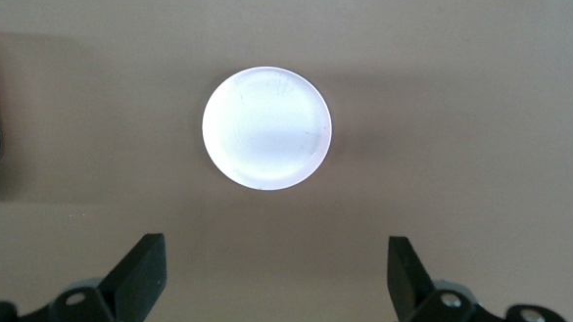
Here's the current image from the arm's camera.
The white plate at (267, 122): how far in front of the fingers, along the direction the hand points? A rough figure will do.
40 cm forward.
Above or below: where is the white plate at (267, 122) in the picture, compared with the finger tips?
In the picture, the white plate at (267, 122) is above the finger tips.
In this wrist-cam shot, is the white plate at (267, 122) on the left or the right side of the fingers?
Left, judging by the image.
